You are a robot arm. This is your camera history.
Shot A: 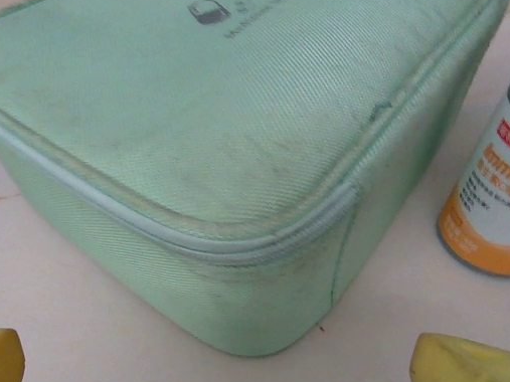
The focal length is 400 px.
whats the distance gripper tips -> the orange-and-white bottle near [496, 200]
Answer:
14 cm.
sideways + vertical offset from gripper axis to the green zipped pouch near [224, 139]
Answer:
Right: 0 cm; up: 3 cm.
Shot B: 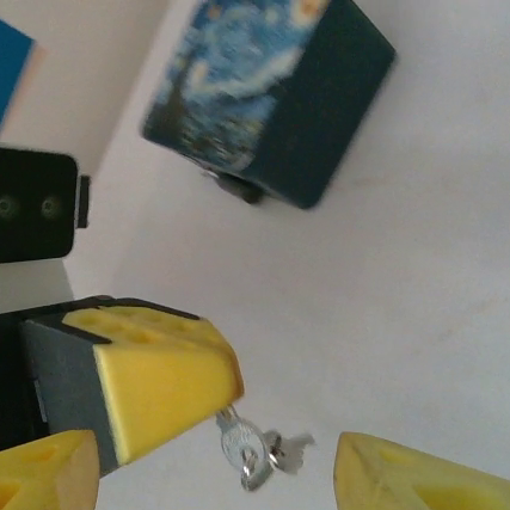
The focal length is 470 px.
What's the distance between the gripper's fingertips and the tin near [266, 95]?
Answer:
25 cm.
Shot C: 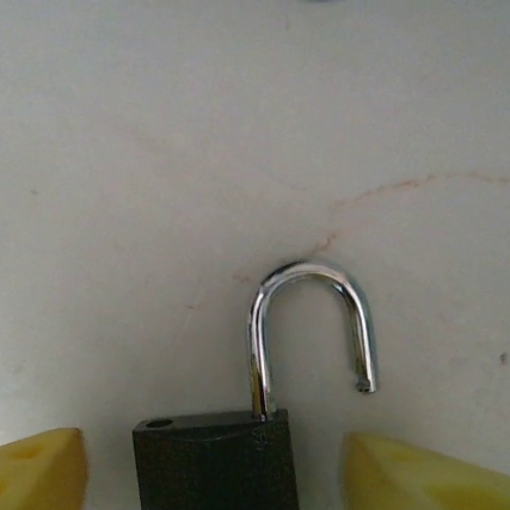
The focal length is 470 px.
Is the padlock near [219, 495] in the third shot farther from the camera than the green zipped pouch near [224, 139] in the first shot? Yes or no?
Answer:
No.
